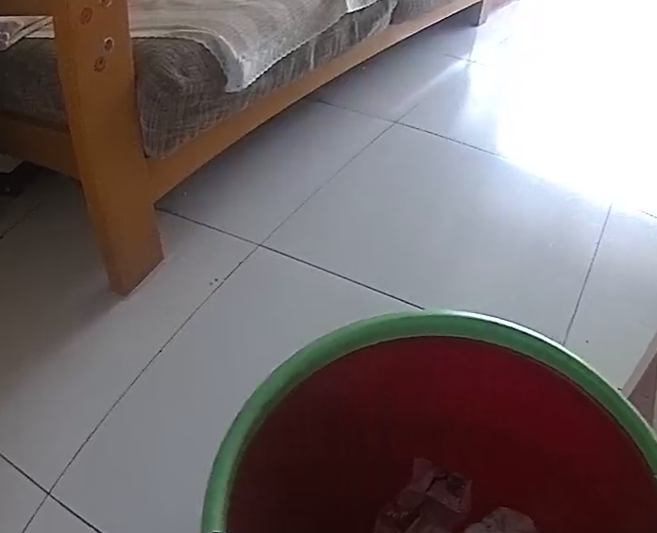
Say how far pixel [20, 258] is from pixel [644, 444]. [mm]
1195 millimetres
What's the camera depth reading for the wooden sofa at pixel [236, 20] (mm)?
1000 millimetres
Between pixel [20, 258] and pixel [50, 178], what's closest to the camera?
pixel [20, 258]
